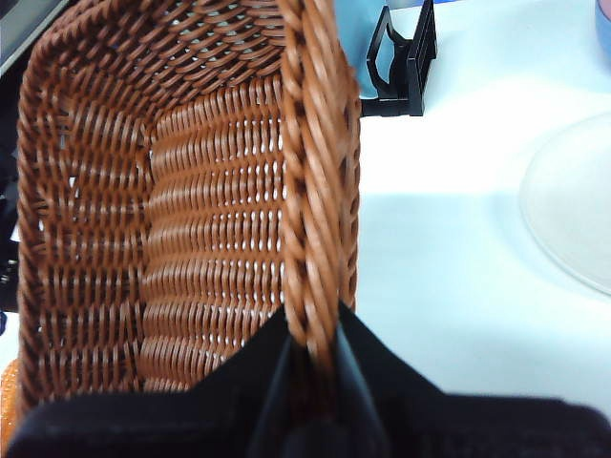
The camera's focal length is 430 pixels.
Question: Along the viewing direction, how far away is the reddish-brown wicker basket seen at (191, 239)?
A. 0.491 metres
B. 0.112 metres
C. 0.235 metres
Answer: C

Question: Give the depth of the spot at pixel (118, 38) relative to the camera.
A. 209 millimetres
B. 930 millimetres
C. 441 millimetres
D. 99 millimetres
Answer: A

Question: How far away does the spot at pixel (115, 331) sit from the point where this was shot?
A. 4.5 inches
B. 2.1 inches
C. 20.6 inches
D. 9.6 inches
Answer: D

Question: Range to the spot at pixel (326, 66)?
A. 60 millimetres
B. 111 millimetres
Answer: B

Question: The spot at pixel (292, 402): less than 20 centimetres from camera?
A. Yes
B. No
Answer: A

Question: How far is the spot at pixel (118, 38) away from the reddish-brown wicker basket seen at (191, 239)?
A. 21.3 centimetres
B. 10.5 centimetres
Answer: B

